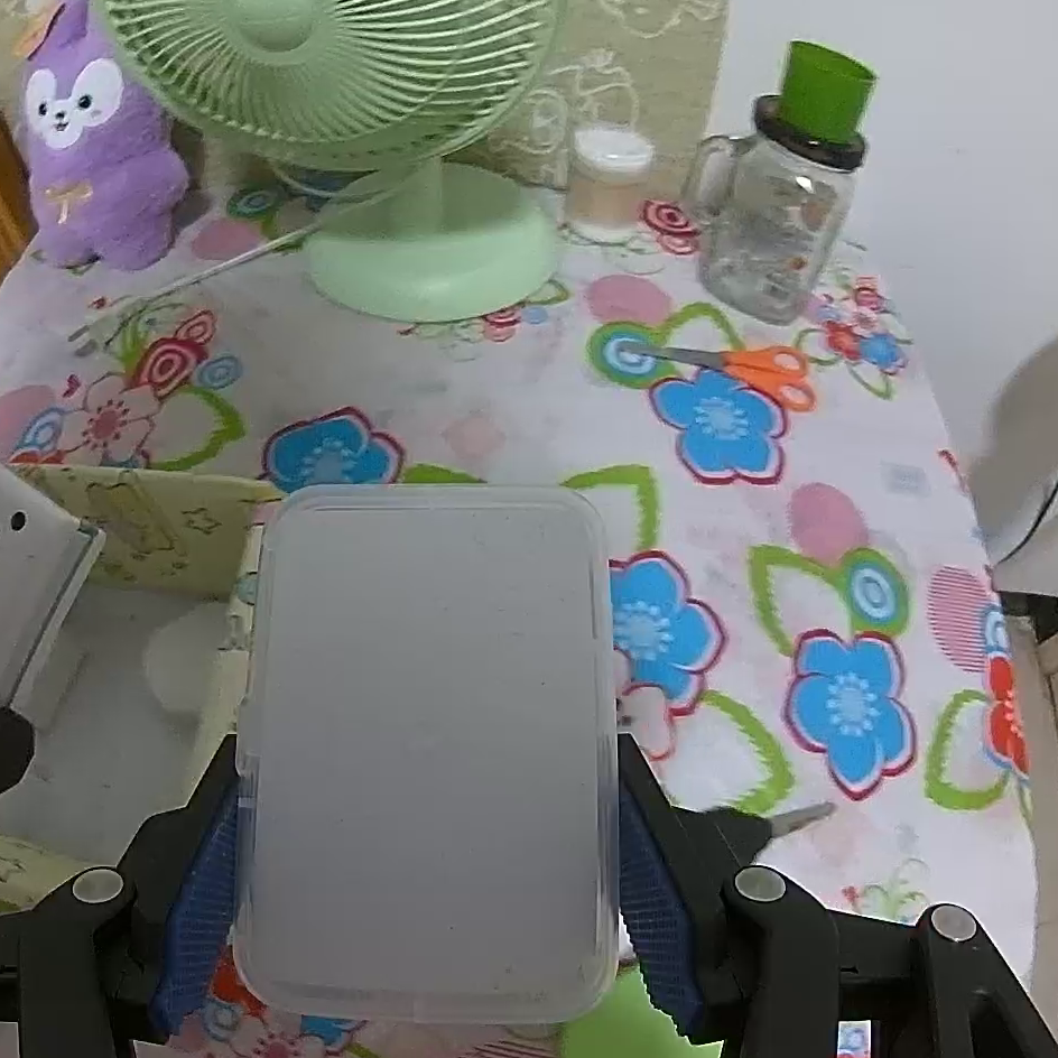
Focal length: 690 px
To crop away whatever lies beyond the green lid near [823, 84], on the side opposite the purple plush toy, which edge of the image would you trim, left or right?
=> right
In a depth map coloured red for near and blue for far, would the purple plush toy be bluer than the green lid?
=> yes
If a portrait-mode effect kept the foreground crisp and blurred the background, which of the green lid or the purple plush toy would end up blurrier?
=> the purple plush toy
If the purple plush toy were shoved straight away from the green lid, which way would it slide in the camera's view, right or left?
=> left
